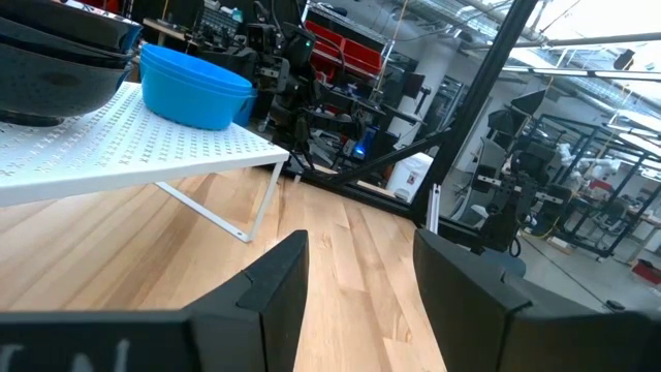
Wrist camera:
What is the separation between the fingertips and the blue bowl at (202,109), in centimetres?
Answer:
29 centimetres
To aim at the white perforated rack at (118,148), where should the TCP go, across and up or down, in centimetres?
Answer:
left: 17 centimetres; up: 0 centimetres
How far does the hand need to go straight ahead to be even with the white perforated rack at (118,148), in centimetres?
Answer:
14 centimetres
